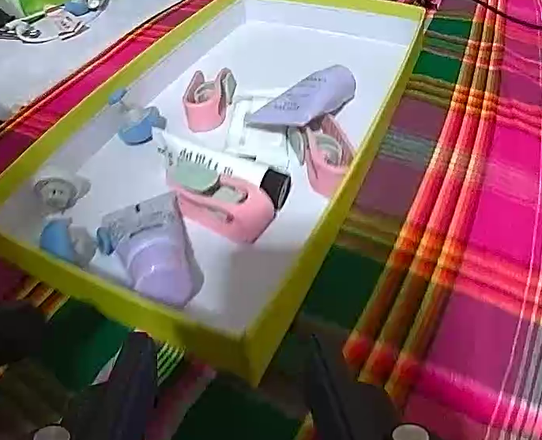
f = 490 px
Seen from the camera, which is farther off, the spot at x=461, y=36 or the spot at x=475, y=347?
spot at x=461, y=36
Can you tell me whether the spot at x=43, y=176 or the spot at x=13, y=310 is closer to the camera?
spot at x=13, y=310
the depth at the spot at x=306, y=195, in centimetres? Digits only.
23.2
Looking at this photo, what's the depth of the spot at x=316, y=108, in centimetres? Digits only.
23.8
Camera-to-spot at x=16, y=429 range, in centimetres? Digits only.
15.5
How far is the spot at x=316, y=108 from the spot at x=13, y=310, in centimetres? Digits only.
17.0
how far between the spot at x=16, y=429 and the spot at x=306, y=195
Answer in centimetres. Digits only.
16.5
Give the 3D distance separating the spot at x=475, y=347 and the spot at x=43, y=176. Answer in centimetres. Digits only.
20.9
